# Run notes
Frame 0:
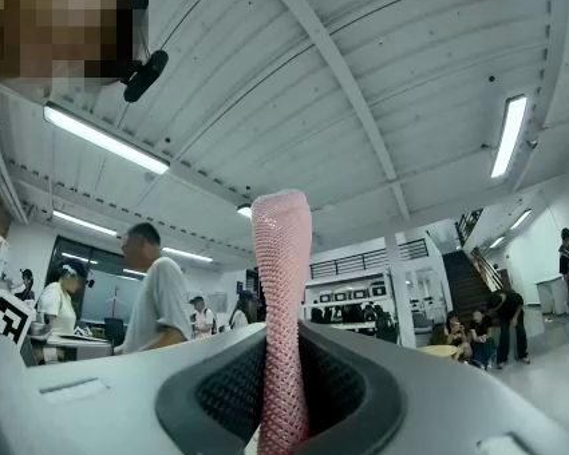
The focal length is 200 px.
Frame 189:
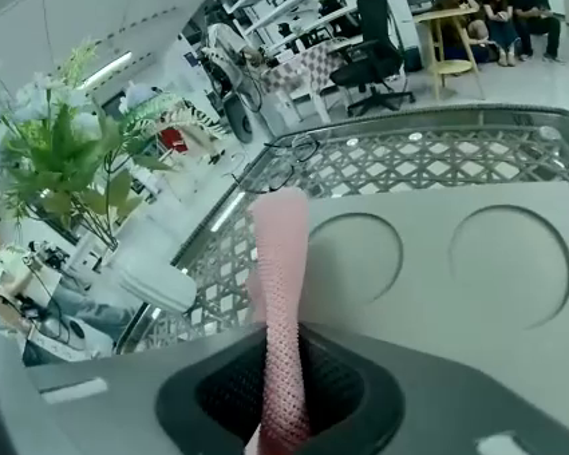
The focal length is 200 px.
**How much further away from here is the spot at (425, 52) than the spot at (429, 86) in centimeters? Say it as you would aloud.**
twenty-three centimetres

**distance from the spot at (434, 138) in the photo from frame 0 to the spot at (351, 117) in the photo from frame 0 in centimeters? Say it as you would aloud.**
one hundred six centimetres

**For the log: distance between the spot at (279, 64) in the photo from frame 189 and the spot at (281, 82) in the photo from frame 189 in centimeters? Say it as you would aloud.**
eighteen centimetres

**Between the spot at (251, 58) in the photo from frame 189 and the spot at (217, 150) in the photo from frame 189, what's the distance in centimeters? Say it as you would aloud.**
two hundred eighteen centimetres

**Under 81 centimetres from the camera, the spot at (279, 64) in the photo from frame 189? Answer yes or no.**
no

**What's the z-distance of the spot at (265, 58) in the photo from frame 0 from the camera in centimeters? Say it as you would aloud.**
one hundred nineteen centimetres

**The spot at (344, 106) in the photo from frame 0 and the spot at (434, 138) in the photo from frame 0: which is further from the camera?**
the spot at (434, 138) in the photo from frame 0

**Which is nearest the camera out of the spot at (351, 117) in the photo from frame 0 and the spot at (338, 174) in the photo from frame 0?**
the spot at (351, 117) in the photo from frame 0

